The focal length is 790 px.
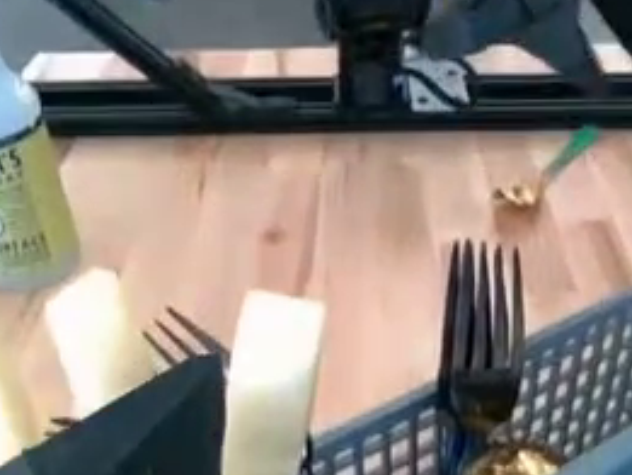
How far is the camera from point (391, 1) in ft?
2.002

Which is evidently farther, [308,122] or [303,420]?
[308,122]

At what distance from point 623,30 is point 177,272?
0.317 meters

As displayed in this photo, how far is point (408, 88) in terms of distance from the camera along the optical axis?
2.231ft

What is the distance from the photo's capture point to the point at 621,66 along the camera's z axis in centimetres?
74.9

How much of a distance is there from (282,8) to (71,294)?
2.854 m

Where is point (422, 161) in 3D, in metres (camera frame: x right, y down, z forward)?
(0.088, -0.062, 0.636)

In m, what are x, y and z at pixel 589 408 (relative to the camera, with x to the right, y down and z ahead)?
(0.113, 0.070, 0.314)

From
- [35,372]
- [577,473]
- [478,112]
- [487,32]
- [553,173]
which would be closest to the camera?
[577,473]

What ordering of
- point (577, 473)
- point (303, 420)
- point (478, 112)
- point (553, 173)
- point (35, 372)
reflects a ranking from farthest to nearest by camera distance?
point (478, 112) > point (553, 173) > point (35, 372) > point (303, 420) > point (577, 473)

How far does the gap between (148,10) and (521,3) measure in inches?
107.43

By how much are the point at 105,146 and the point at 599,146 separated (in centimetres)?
41.5

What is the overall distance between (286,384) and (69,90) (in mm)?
632

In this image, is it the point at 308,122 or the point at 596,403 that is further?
the point at 308,122

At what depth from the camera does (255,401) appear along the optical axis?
0.551 feet

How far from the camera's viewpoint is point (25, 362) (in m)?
0.476

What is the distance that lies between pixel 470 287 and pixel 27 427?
151 mm

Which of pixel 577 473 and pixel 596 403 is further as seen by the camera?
pixel 596 403

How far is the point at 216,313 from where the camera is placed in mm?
501

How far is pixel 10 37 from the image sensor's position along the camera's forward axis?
8.298ft

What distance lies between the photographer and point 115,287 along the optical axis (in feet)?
0.581

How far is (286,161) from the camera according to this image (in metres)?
0.647

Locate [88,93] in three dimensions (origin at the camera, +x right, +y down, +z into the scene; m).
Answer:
(-0.205, -0.131, 0.731)
